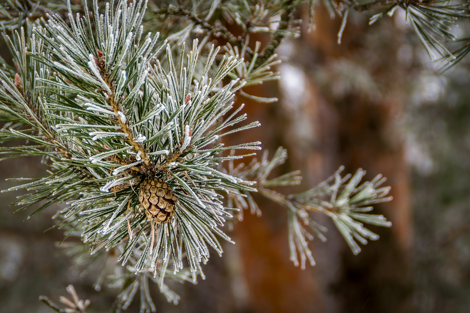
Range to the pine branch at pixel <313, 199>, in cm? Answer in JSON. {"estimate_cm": 51.3}
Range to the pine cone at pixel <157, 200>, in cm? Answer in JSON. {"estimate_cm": 30.8}
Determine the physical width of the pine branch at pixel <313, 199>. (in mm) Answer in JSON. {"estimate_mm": 142}
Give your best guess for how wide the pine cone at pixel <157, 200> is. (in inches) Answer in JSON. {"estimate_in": 1.2}
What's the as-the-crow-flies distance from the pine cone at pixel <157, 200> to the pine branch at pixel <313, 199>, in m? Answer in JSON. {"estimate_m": 0.269}
